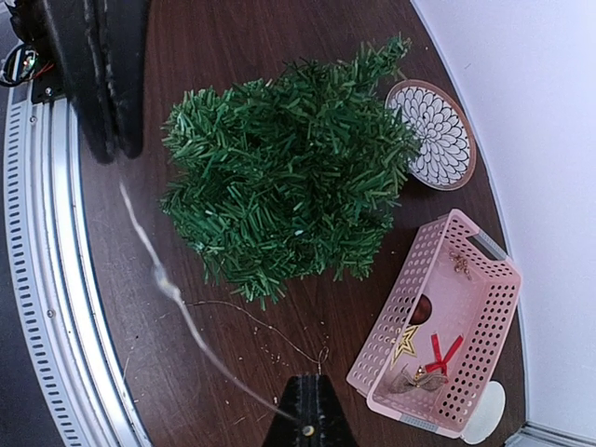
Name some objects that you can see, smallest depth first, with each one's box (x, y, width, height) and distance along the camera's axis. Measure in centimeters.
green artificial christmas tree: [162, 37, 257, 269]; 16.8 cm
brown ball ornament: [410, 294, 22, 31]; 41.8 cm
white round lid: [461, 381, 45, 64]; 42.2 cm
beige bow: [388, 365, 60, 29]; 43.0 cm
gold star ornament: [390, 325, 29, 45]; 44.2 cm
red ribbon: [426, 333, 38, 42]; 45.8 cm
gold ornament: [450, 252, 22, 28]; 49.9 cm
pink plastic basket: [347, 210, 175, 228]; 50.5 cm
patterned bowl: [386, 80, 91, 111]; 52.2 cm

